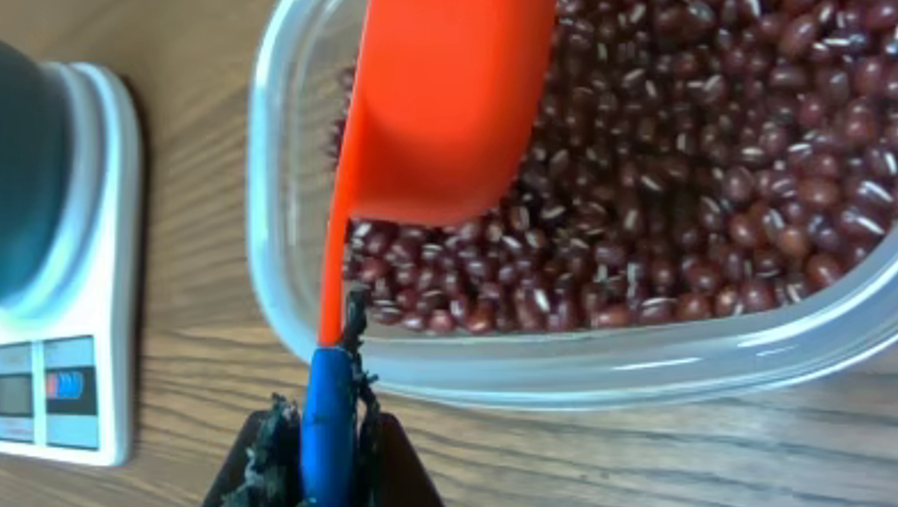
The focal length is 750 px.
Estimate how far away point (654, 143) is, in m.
0.172
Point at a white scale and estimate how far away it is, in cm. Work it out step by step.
Location: (60, 329)
Edge pixels: (54, 461), (71, 64)
Apparent size = sqrt((71 - 54)^2 + (461 - 64)^2) = 397 px
True size: about 21.0 cm
Depth = focal length * true size / apparent size = 750 * 21.0 / 397 = 39.7 cm
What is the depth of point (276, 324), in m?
0.186
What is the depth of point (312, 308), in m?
0.189
